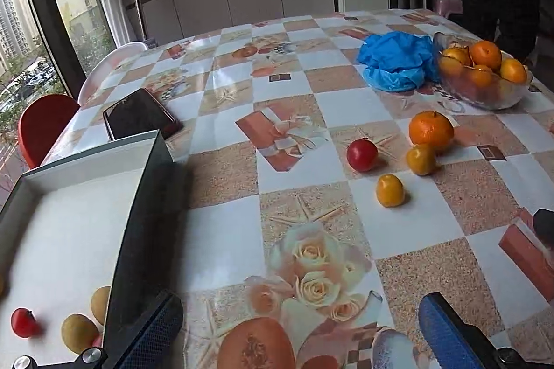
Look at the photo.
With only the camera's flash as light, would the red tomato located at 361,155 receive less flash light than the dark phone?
no
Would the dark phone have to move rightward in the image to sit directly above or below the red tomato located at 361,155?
yes
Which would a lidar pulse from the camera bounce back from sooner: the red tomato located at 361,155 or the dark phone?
the red tomato
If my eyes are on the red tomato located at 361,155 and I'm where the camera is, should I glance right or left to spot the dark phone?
left
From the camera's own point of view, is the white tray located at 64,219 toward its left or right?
left
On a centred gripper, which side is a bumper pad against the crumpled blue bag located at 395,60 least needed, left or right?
left
